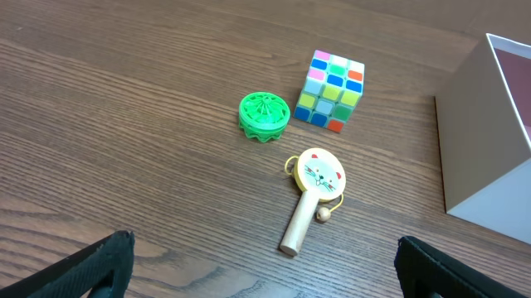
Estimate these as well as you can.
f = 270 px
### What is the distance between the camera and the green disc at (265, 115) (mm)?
Somewhere near 265 millimetres.

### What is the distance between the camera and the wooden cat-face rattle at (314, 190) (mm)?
Somewhere near 230 millimetres.

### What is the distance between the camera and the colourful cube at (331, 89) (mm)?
Somewhere near 260 millimetres.

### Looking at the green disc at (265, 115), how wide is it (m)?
0.051 metres

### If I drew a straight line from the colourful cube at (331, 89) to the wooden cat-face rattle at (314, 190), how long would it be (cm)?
~10.0 centimetres

